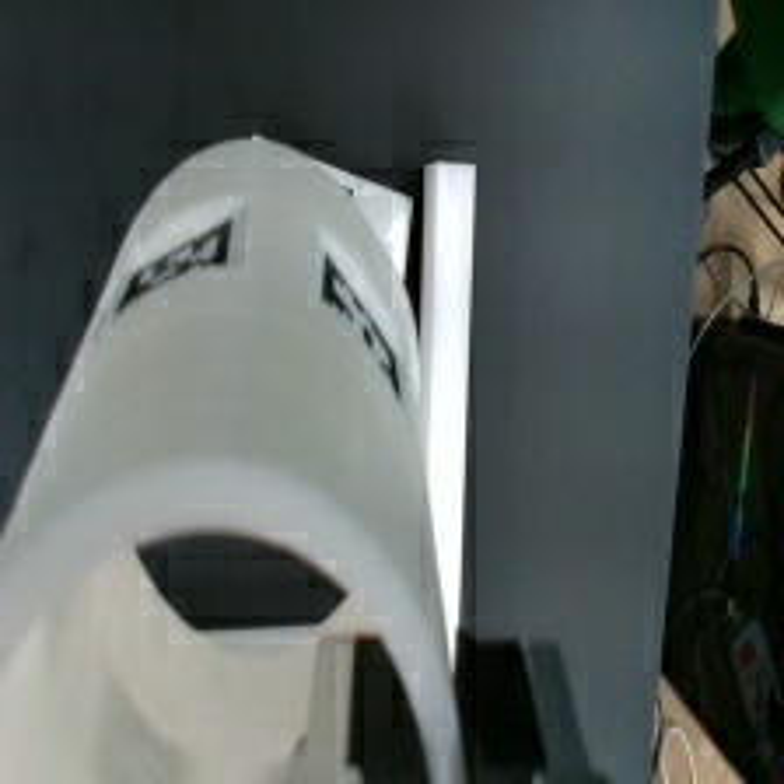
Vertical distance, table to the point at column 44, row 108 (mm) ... 0
